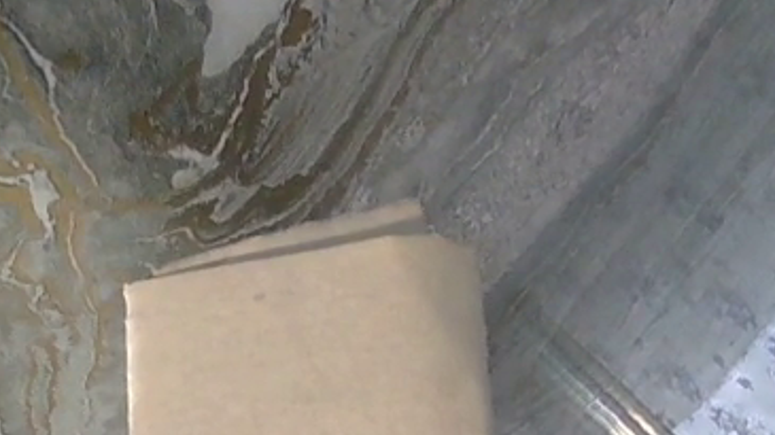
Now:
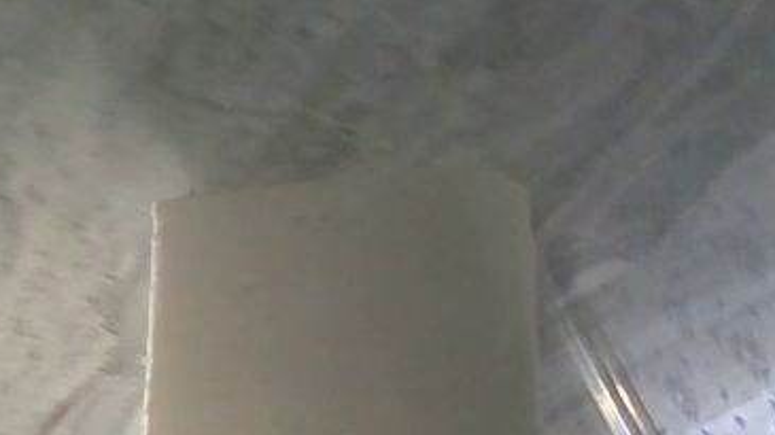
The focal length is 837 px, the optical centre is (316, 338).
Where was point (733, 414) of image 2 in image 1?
[736, 379]
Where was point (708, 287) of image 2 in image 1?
[531, 69]
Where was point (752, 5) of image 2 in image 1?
out of view
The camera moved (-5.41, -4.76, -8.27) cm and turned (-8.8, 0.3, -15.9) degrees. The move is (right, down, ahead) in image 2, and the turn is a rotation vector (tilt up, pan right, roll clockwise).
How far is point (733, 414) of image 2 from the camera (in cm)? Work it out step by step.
Same point in image 1: (736, 379)
Lens distortion: small
With the camera's turn undone = (736, 379) rotated by (8.8, -0.3, 15.9) degrees = (719, 364)
Disparity in y = 364 - 414 = -50 px
Pixels from centre = 364 - 338 = 26 px
Depth = (focal length × move down - pixels from centre × move ahead) / disparity = (837 × (-4.76) - 26 × (-8.27)) / (-50) = (-3984.12 - (-215.02)) / (-50) = -3769.1 / (-50) = 75.4 cm
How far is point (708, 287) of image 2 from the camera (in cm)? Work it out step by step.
Same point in image 1: (531, 69)
Lens distortion: small
With the camera's turn undone = (531, 69) rotated by (8.8, -0.3, 15.9) degrees = (626, -4)
Disparity in y = -4 - 287 = -291 px
Pixels from centre = -4 - 338 = -342 px
Depth = (focal length × move down - pixels from centre × move ahead) / disparity = (837 × (-4.76) - (-342) × (-8.27)) / (-291) = (-3984.12 - 2828.34) / (-291) = -6812.46 / (-291) = 23.4 cm
